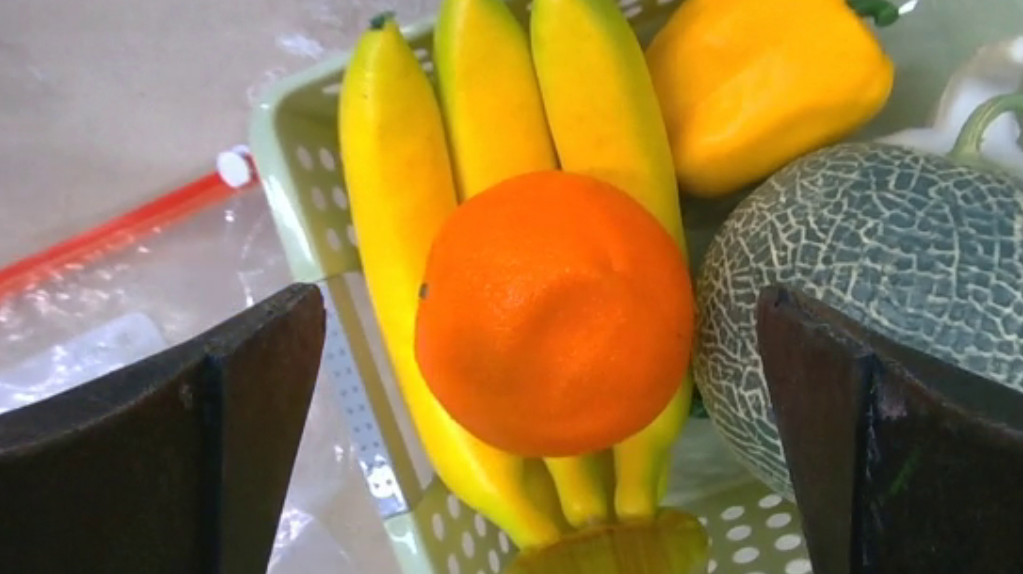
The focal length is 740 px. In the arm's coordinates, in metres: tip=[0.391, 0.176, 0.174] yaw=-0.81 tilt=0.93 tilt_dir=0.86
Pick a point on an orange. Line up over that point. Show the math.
Orange: pixel (554, 334)
Going straight down, the gripper lands at: (553, 293)
Offset right in the image ≈ 0.000 m
Offset up in the image ≈ -0.010 m
Image right, in the arm's axes = (cos(yaw), sin(yaw)) = (cos(-0.81), sin(-0.81)) = (0.689, -0.724)
Image up, in the arm's axes = (-sin(yaw), cos(yaw)) = (0.724, 0.689)
Move = offset right * image right + offset up * image up = 0.000 * (0.689, -0.724) + (-0.010) * (0.724, 0.689) = (-0.007, -0.007) m
Goal = tip + move = (0.391, 0.176) + (-0.007, -0.007) = (0.384, 0.169) m
Distance to move = sqrt((-0.007)^2 + (-0.007)^2) = 0.010 m
Lined up already (within 0.02 m)? 0.010 < 0.02, so yes
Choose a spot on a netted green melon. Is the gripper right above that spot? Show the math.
Netted green melon: pixel (976, 268)
Going straight down, the gripper lands at: (553, 293)
Offset right in the image ≈ 0.096 m
Offset up in the image ≈ 0.005 m
Image right, in the arm's axes = (cos(yaw), sin(yaw)) = (cos(-0.81), sin(-0.81)) = (0.689, -0.724)
Image up, in the arm's axes = (-sin(yaw), cos(yaw)) = (0.724, 0.689)
Move = offset right * image right + offset up * image up = 0.096 * (0.689, -0.724) + 0.005 * (0.724, 0.689) = (0.070, -0.066) m
Goal = tip + move = (0.391, 0.176) + (0.070, -0.066) = (0.461, 0.110) m
Distance to move = sqrt(0.070^2 + (-0.066)^2) = 0.096 m
Lined up (within 0.02 m)? 0.096 >= 0.02, so no
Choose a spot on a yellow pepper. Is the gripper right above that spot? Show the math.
Yellow pepper: pixel (767, 66)
Going straight down, the gripper lands at: (553, 293)
Offset right in the image ≈ 0.059 m
Offset up in the image ≈ 0.065 m
Image right, in the arm's axes = (cos(yaw), sin(yaw)) = (cos(-0.81), sin(-0.81)) = (0.689, -0.724)
Image up, in the arm's axes = (-sin(yaw), cos(yaw)) = (0.724, 0.689)
Move = offset right * image right + offset up * image up = 0.059 * (0.689, -0.724) + 0.065 * (0.724, 0.689) = (0.088, 0.002) m
Goal = tip + move = (0.391, 0.176) + (0.088, 0.002) = (0.479, 0.178) m
Distance to move = sqrt(0.088^2 + 0.002^2) = 0.088 m
Lined up (within 0.02 m)? 0.088 >= 0.02, so no
